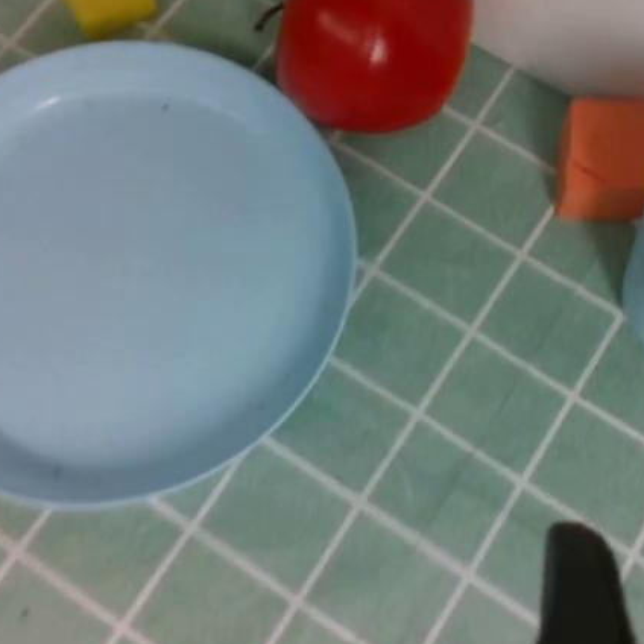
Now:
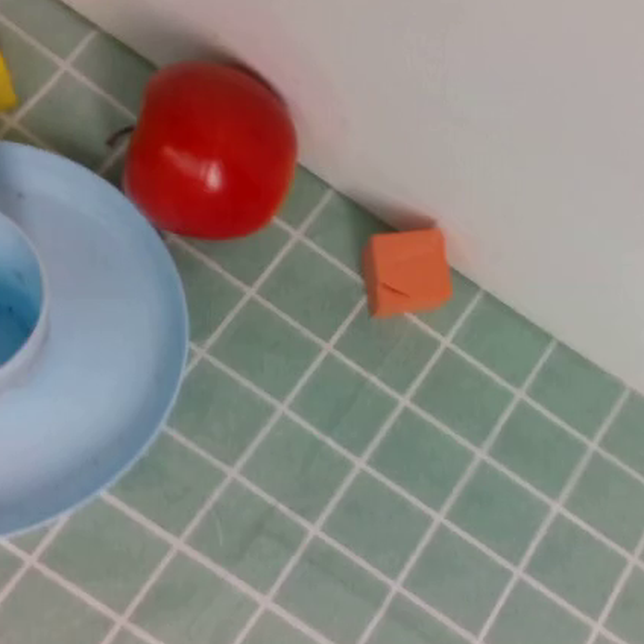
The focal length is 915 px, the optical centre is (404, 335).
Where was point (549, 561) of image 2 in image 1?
out of view
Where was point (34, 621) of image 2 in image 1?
[196, 596]
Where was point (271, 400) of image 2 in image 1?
[457, 322]
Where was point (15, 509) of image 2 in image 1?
[169, 463]
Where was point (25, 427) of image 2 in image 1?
[174, 368]
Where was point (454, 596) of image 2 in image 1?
out of view
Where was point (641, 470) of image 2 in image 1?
out of view
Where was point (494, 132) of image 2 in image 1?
out of view
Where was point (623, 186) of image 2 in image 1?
out of view
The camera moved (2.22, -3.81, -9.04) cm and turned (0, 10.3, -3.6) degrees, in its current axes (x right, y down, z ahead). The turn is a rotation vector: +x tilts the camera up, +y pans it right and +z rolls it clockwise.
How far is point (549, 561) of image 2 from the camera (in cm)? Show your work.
In image 1: out of view, so can't triangulate
Depth by eye ≈ 48.0 cm
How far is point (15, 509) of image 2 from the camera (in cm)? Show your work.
In image 1: (169, 463)
Lens distortion: small
Corrected for the turn = (169, 463) rotated by (0, -10.3, 3.6) degrees = (-25, 450)
Parallax in y = 450 − 509 = -59 px
Pixels from centre = 450 − 335 = 115 px
Depth = (focal length × move down − pixels from centre × move ahead) ÷ parallax = (915 × (-3.81) − 115 × (-9.04)) ÷ (-59) = (-3486.15 − (-1039.6)) ÷ (-59) = -2446.55 ÷ (-59) = 41.5 cm
